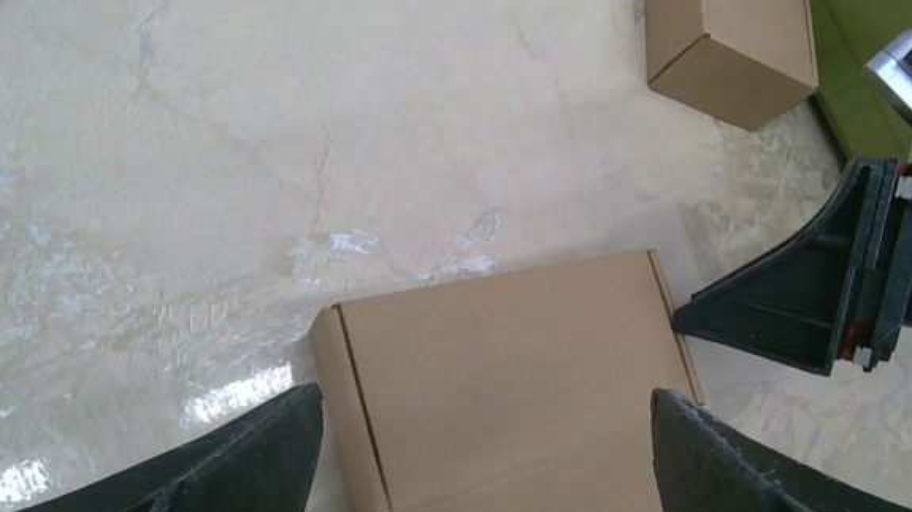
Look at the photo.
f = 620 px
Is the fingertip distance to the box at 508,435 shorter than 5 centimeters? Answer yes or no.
No.
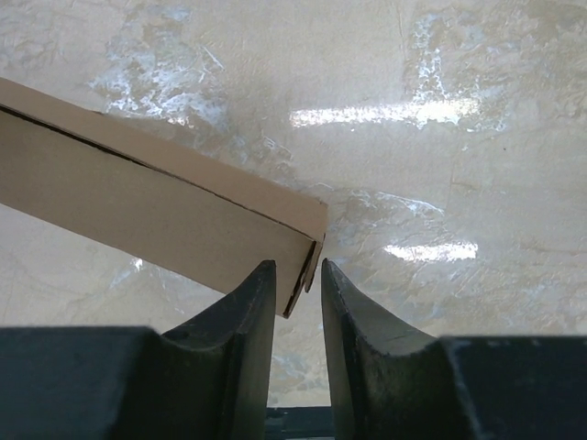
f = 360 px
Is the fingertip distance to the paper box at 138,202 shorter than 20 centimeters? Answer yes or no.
Yes.
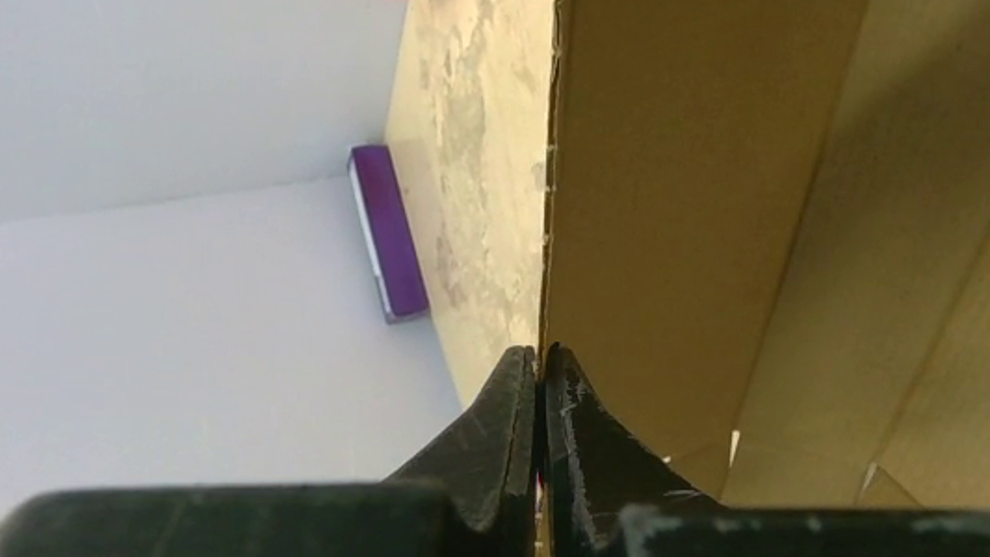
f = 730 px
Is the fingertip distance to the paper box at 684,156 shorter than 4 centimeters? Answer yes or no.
No.
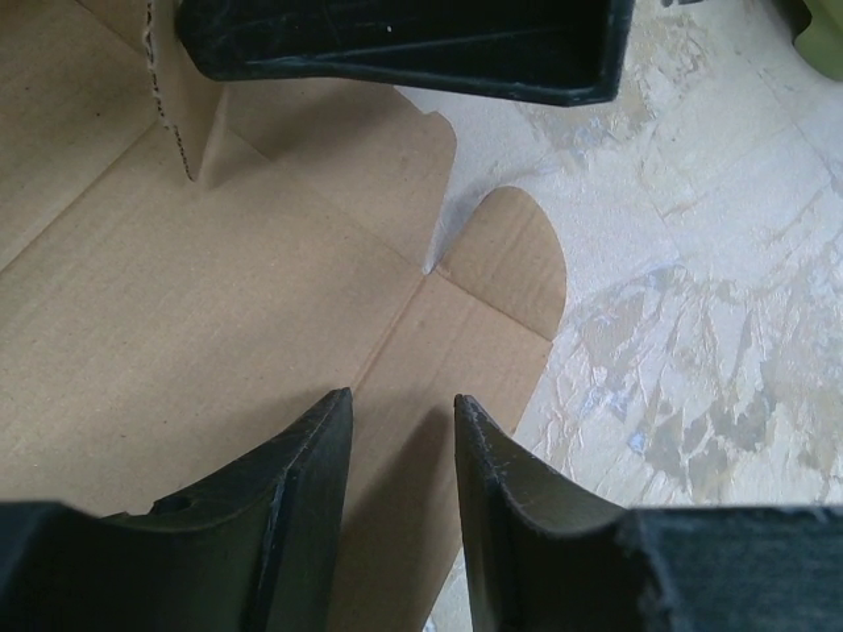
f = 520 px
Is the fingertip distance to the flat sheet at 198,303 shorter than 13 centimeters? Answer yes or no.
Yes.
